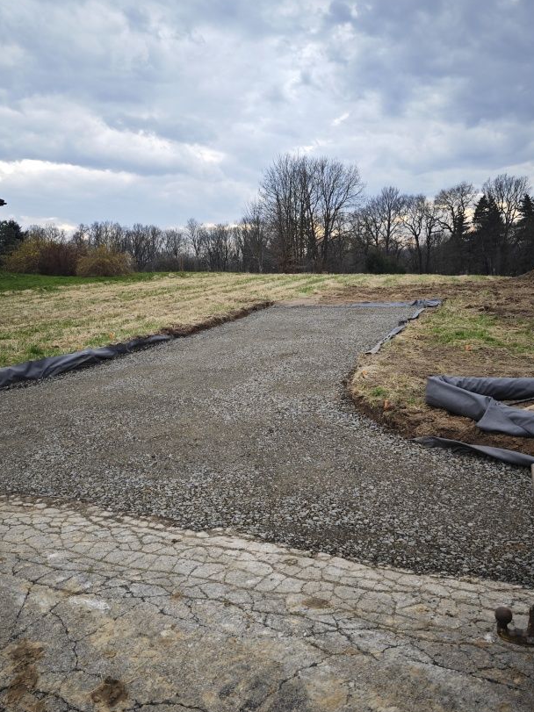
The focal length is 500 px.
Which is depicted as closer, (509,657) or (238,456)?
(509,657)

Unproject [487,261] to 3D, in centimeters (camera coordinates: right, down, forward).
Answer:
(2166, -923, 5093)

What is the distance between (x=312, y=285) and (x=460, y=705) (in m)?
20.3

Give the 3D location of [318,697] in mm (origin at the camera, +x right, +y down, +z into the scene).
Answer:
(205, 1361, 1943)

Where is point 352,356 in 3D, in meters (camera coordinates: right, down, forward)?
(1.47, 0.03, 8.79)

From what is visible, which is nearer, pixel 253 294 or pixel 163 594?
pixel 163 594

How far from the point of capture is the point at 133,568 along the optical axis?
2860mm

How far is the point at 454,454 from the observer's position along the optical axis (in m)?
4.54

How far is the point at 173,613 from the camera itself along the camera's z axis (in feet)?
8.04

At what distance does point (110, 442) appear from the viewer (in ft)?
16.8

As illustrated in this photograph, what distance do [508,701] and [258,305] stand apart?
14.2 m

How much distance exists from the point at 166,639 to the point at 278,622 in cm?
54

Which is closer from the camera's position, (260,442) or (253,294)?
(260,442)

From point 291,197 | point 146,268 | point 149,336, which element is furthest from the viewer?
point 146,268

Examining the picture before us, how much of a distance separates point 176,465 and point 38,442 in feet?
5.71

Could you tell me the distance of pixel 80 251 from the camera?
36.3 m

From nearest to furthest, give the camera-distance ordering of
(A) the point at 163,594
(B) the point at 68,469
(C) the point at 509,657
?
(C) the point at 509,657
(A) the point at 163,594
(B) the point at 68,469

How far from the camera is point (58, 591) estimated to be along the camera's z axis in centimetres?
262

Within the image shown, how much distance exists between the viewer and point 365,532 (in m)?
3.28

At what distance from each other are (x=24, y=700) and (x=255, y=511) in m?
1.93

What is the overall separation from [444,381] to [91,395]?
460 cm

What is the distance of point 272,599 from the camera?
2580mm

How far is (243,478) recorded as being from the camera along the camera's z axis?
4.19 metres
